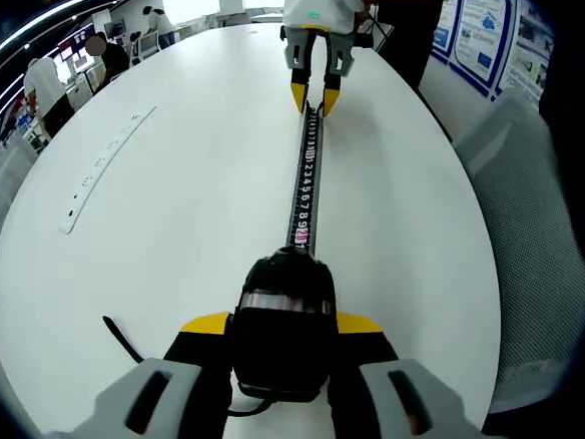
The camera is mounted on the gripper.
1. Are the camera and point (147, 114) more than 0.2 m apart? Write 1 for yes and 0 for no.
1
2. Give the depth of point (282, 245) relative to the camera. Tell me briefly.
I'd estimate 0.182 m.
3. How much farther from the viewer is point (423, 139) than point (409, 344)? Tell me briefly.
My estimate is 0.147 m.
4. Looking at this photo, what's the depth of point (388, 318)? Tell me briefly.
0.149 m or so.
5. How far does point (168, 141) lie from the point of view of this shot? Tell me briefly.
Approximately 0.255 m.
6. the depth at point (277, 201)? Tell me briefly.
About 0.205 m.
